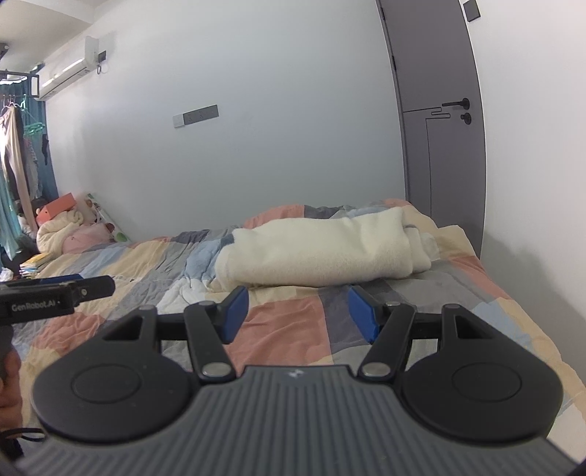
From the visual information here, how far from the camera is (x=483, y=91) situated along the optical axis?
792 millimetres

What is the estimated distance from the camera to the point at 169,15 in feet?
4.71

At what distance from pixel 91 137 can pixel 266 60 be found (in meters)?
1.62

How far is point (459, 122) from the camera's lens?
1.04m

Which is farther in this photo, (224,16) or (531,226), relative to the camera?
(224,16)

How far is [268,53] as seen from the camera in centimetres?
161.0

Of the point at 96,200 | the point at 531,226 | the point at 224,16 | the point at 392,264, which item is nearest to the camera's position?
the point at 392,264

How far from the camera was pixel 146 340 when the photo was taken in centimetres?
6.3

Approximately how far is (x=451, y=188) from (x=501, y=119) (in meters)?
0.58

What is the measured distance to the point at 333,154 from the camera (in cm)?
187.7

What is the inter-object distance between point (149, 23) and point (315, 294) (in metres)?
2.32

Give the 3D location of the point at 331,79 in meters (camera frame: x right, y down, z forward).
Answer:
(0.228, -1.036, 1.688)

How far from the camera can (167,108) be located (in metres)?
1.71

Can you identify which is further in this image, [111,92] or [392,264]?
[111,92]

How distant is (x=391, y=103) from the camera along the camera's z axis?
1.75 m

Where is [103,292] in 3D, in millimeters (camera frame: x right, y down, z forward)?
(-167, 55, 184)

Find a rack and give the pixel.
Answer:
[34, 86]

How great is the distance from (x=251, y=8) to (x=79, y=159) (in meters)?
1.93
